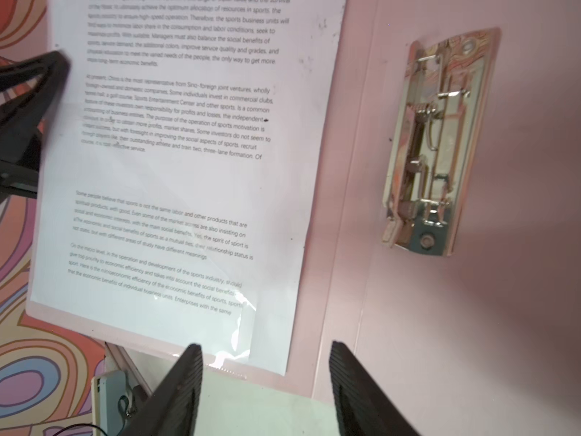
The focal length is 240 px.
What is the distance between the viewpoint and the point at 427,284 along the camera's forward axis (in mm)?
132

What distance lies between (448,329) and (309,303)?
0.07 meters

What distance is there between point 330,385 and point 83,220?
0.21 metres

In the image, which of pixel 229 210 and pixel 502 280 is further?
pixel 229 210

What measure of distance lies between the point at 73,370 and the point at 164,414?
0.65 meters

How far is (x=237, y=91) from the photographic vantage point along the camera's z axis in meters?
0.15

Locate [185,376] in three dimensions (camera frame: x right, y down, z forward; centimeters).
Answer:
(-3.3, 4.6, 7.3)

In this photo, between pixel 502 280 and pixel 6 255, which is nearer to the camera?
pixel 502 280

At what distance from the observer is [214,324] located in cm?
16.6

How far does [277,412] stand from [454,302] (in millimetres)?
150

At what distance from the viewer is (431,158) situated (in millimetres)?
126

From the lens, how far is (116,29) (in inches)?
6.26

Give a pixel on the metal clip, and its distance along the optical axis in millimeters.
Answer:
[440,144], 125 millimeters

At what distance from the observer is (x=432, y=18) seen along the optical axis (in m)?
0.13

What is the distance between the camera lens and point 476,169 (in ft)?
0.39

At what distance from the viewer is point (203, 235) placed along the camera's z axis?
6.39 inches

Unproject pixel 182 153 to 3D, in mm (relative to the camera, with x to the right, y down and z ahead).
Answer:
(-75, -41, 160)

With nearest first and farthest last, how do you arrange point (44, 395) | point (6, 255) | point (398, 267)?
point (398, 267), point (6, 255), point (44, 395)
